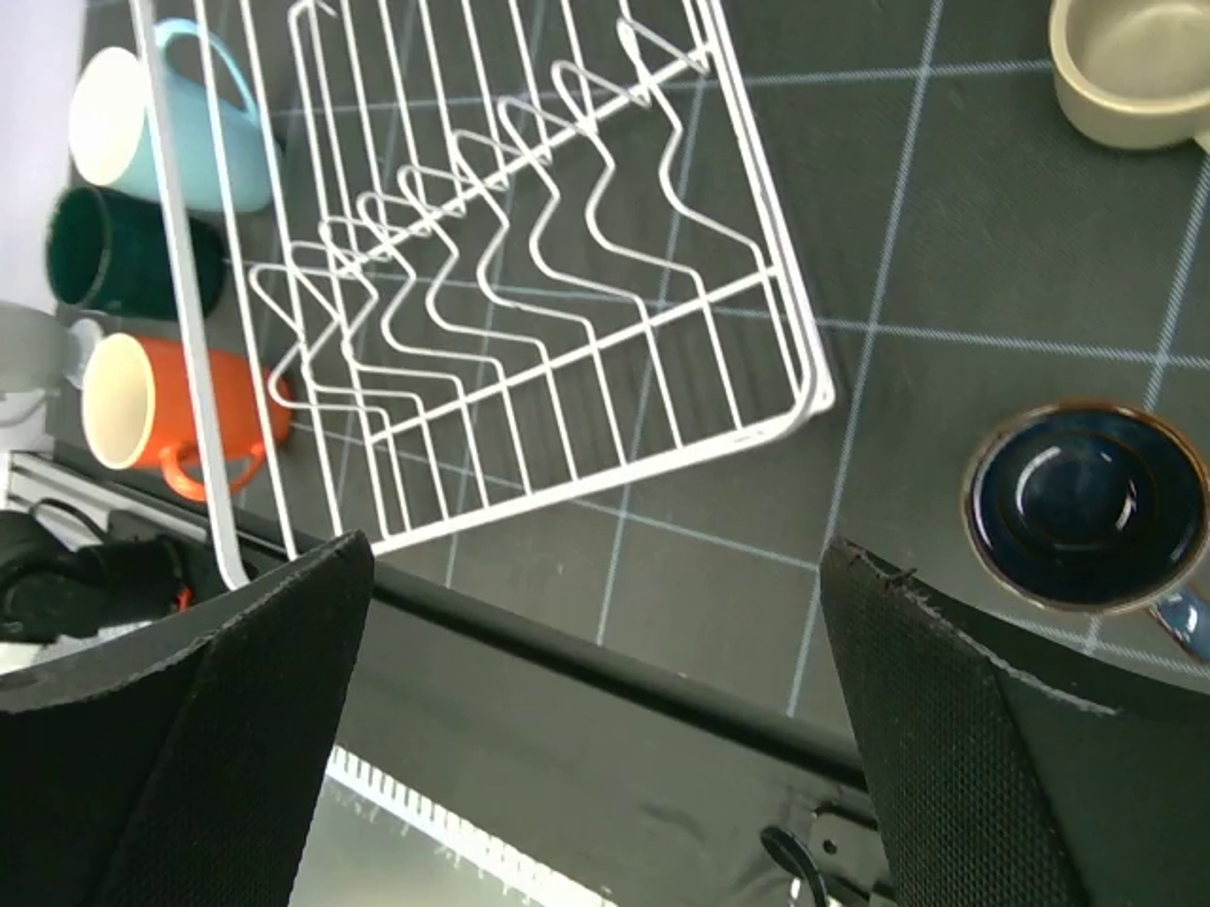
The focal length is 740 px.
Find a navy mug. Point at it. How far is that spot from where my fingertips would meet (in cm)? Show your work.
Where the fingertips would meet: at (594, 542), depth: about 14.9 cm
Navy mug: at (1086, 514), depth: about 27.0 cm
Forward = object depth - fingertip depth = 27.0 - 14.9 = 12.1 cm
Right of the fingertips: about 17.9 cm
Down from the fingertips: about 0.5 cm
Straight-line distance = sqrt(forward^2 + right^2 + down^2) = sqrt(12.1^2 + 17.9^2 + 0.5^2) = 21.6 cm
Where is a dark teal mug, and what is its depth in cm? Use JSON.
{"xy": [106, 244], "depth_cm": 49.7}
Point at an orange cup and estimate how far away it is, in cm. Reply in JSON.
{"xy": [127, 367], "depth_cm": 45.9}
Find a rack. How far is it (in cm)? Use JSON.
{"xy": [498, 344], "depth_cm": 42.3}
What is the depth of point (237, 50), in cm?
55.1
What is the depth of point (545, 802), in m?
0.402
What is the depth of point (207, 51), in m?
0.535
